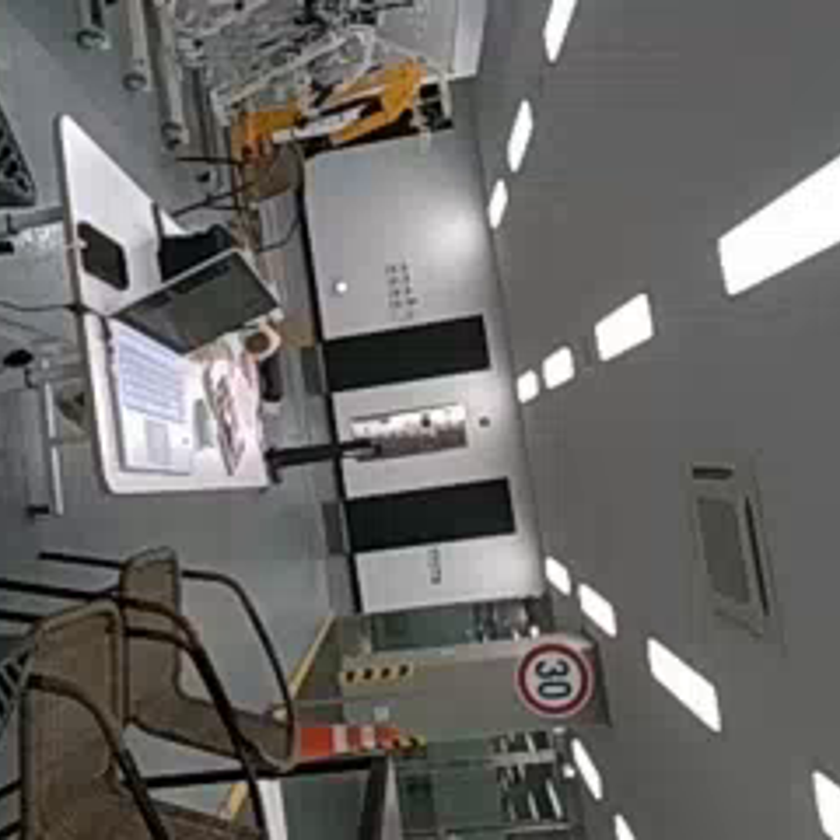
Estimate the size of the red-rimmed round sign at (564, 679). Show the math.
True size ≈ 46.3 cm
Edge pixels: (516, 679), (593, 679)
Size in pixels = 593 − 516 = 77 px
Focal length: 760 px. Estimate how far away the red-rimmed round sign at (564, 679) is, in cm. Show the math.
Distance from the camera = focal length × true size / size in pixels = 760 × 46.3 / 77 = 457.0 cm
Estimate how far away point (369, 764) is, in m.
2.17
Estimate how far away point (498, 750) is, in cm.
940.3
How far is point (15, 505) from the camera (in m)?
2.20
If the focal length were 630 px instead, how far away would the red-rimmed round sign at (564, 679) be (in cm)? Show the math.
Distance from the camera = focal length × true size / size in pixels = 630 × 46.3 / 77 = 378.8 cm
